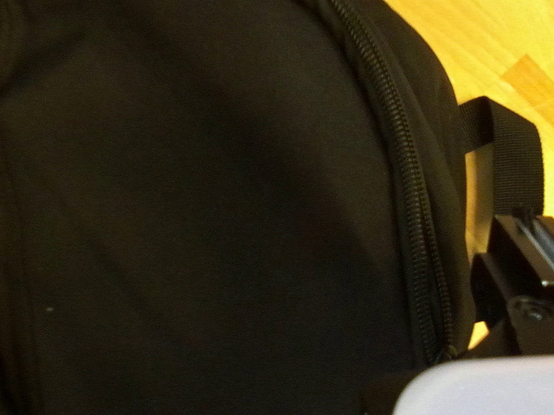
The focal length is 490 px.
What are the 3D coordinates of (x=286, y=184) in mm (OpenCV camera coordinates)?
(4, -9, 191)

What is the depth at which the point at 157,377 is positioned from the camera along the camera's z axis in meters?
0.206

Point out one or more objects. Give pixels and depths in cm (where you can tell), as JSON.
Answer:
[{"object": "curved zipper", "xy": [406, 158]}, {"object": "webbing strap", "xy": [518, 164], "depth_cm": 25.3}]

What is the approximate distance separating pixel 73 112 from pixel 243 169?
8.1 cm

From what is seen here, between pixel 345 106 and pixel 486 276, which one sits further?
pixel 345 106

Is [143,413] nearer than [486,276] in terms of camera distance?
No

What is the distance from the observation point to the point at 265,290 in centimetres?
19.5

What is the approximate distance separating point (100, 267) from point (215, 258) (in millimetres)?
50

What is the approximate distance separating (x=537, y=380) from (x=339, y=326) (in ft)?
0.374

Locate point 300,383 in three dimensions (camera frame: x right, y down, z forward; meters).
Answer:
(0.009, 0.069, 0.191)

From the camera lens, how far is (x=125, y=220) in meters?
0.213

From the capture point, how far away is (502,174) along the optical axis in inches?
10.03

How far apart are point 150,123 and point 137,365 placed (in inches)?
3.96

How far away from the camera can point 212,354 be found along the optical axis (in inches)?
7.89

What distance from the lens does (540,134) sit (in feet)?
0.840

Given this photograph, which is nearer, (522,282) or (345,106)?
(522,282)

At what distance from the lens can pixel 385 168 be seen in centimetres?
17.4

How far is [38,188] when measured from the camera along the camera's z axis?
22.3cm
